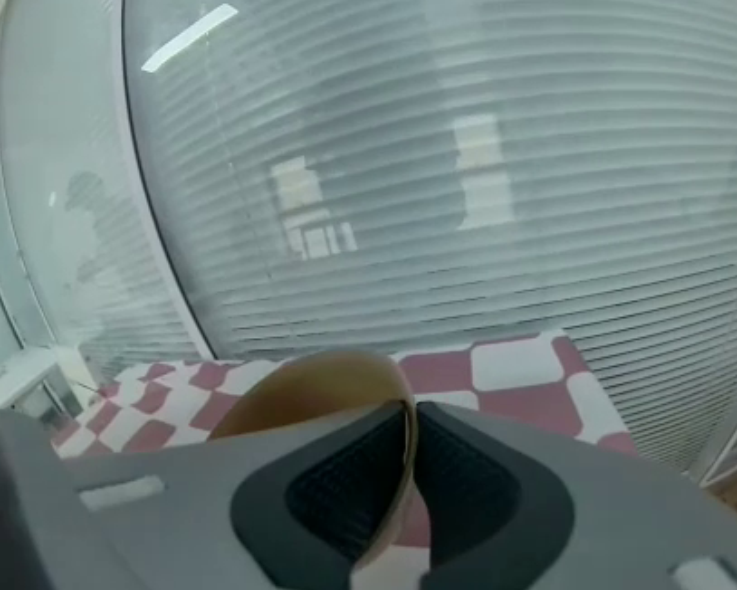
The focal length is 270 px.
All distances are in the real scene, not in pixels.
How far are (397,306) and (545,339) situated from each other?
0.610 ft

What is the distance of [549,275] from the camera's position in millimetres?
278

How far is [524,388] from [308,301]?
0.943 feet

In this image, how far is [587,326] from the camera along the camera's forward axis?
29.1 cm

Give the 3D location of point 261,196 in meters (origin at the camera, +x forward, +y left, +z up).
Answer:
(0.332, 0.138, 0.122)

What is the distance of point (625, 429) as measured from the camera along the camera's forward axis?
14.7cm

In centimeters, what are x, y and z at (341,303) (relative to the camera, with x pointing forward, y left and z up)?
(37.1, 3.7, -1.1)

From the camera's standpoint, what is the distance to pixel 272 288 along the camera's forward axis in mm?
391

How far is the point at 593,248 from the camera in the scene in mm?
249

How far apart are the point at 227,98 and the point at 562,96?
0.390 metres

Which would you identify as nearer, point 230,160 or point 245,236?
point 230,160

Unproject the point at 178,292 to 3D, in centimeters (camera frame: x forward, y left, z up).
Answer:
(42.1, 31.4, 0.0)

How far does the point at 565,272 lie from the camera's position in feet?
0.888

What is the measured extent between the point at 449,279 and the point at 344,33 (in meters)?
0.305

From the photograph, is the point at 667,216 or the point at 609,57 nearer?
the point at 609,57

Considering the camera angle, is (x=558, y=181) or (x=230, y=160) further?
(x=230, y=160)

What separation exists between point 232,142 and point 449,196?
27.9cm

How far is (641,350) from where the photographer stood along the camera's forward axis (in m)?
0.280

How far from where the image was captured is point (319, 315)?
39.0cm

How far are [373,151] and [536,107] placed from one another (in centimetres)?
17.9

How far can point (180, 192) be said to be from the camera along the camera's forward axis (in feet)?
1.187
